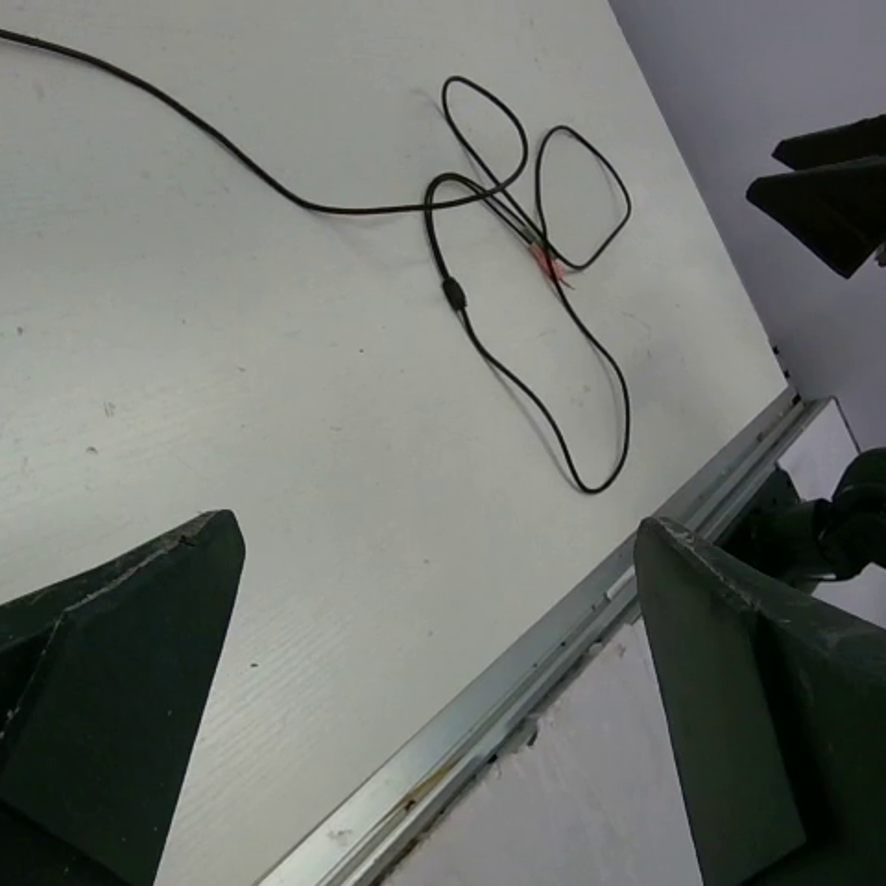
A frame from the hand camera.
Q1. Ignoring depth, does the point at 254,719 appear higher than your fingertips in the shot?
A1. no

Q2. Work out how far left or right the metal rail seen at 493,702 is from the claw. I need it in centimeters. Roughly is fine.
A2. 2 centimeters to the right

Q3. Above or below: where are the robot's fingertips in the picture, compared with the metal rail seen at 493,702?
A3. above

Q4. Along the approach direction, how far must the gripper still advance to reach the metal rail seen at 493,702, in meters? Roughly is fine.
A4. around 0.06 meters

